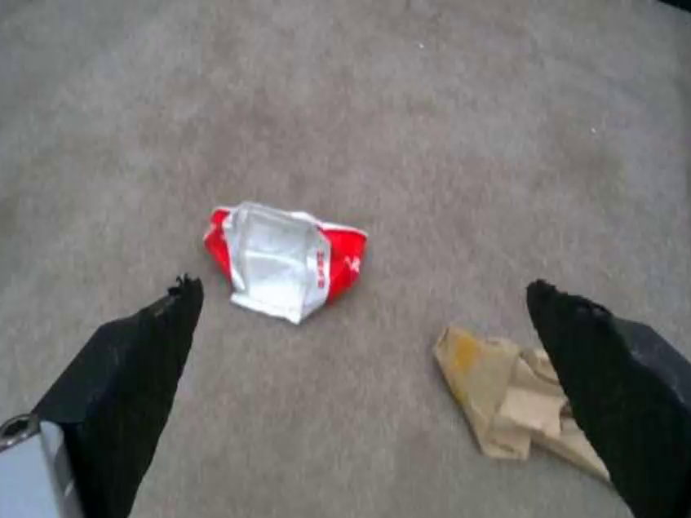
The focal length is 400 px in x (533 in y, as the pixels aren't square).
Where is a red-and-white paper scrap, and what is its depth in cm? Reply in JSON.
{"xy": [285, 259], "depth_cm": 36.2}
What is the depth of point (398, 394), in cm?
34.7
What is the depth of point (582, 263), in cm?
44.9
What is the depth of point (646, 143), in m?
0.582
